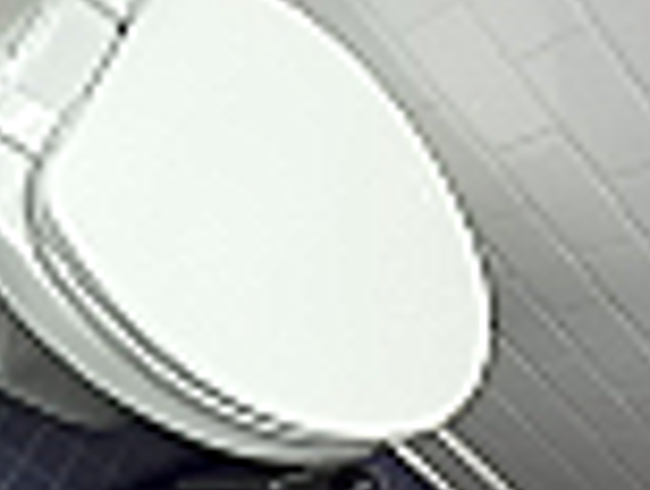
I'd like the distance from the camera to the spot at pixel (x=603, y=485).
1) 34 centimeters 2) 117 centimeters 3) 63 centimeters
2
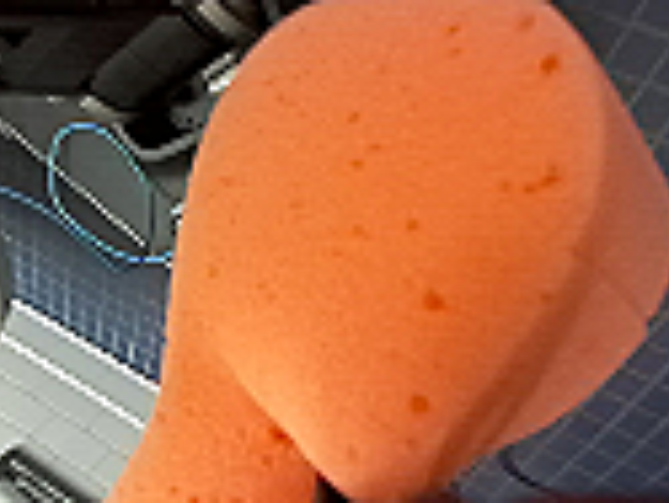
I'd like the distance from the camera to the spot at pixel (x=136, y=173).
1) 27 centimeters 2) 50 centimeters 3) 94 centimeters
2
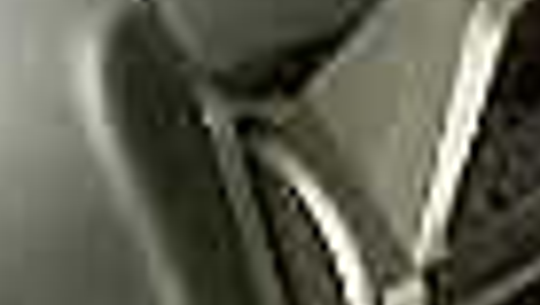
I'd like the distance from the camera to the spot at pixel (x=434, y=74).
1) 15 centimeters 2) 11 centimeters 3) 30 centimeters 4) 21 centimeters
4
